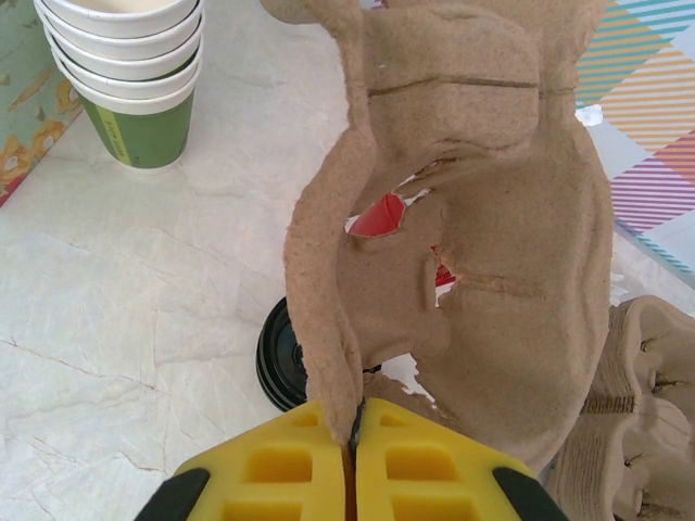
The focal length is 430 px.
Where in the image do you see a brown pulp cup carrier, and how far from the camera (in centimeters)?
(490, 217), 12.0 centimeters

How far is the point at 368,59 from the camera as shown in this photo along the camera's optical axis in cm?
8.4

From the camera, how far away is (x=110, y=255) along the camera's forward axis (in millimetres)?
332

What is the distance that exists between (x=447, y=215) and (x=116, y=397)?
0.917 ft

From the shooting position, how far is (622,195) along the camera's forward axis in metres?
0.518

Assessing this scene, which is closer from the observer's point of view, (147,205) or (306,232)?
(306,232)

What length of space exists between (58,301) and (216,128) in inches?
7.87

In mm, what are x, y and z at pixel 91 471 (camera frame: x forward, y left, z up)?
(281, 167, -140)

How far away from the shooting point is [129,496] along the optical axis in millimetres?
283

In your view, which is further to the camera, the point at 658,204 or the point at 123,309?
the point at 658,204

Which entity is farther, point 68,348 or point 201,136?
point 201,136

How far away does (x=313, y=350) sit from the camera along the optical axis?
68 millimetres

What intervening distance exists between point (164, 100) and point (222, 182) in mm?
116

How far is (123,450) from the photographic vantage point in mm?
291

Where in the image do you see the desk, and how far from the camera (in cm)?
[131,327], 31.9 cm

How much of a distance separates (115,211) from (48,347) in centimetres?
11.5

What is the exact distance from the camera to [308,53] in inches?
18.40

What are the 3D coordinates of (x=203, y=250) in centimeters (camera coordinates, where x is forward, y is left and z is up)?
(35.6, 11.6, 1.0)

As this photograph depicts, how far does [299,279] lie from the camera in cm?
6.7
